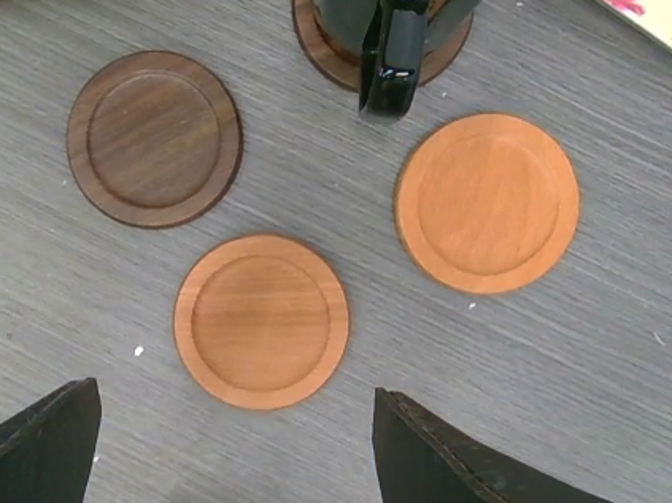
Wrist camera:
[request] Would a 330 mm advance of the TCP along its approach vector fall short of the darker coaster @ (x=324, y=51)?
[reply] No.
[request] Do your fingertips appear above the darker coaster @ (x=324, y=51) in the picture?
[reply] No.
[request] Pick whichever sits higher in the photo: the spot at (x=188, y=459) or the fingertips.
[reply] The fingertips.
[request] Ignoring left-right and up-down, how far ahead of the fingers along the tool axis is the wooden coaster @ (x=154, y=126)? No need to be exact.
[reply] 198 mm.
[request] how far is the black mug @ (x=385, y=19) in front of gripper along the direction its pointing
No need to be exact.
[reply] 133 mm.
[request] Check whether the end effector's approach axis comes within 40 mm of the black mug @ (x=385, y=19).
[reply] No.
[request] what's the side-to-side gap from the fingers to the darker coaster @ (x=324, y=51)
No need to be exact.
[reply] Right by 42 mm.
